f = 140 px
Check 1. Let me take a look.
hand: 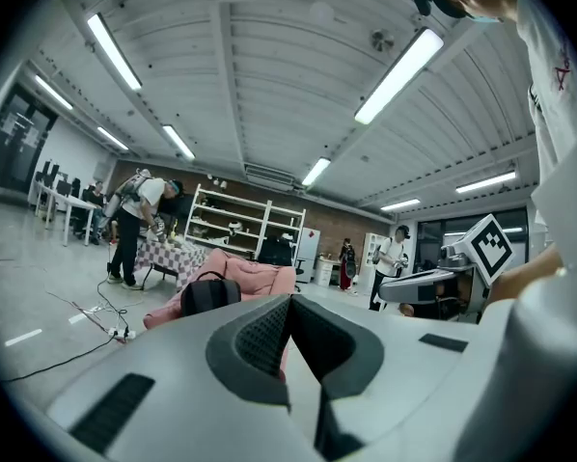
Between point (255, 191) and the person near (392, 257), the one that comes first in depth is the person near (392, 257).
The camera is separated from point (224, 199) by 3.89 m.
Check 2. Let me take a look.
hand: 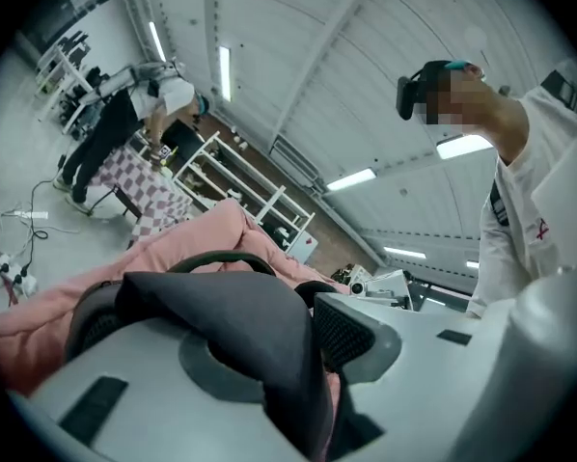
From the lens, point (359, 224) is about 4.46 m away.
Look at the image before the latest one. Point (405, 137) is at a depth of 1.62 m.
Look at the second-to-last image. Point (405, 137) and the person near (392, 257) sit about 1.92 m from each other.
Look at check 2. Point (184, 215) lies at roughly 1.40 m from the camera.
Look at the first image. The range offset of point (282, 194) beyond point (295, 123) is 2.48 m.
